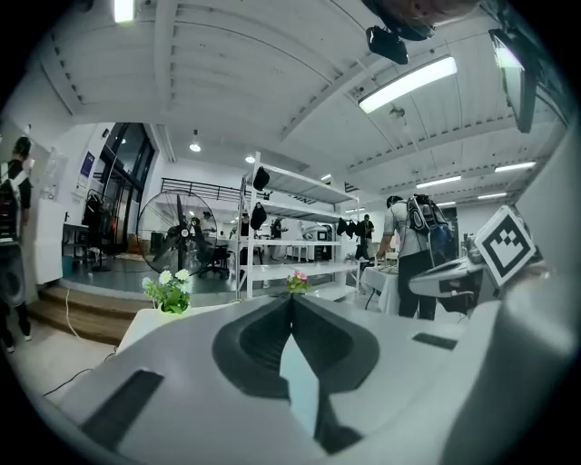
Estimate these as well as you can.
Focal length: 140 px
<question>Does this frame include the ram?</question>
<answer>No.</answer>
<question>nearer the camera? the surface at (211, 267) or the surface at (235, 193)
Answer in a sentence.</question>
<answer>The surface at (211, 267) is the nearer one.</answer>
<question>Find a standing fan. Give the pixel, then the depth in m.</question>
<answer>(178, 232), 0.99 m</answer>
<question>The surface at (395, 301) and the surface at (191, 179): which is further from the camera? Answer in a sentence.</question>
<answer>The surface at (191, 179) is the more distant one.</answer>
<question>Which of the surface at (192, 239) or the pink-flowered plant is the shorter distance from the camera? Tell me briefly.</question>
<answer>Closer: the pink-flowered plant</answer>
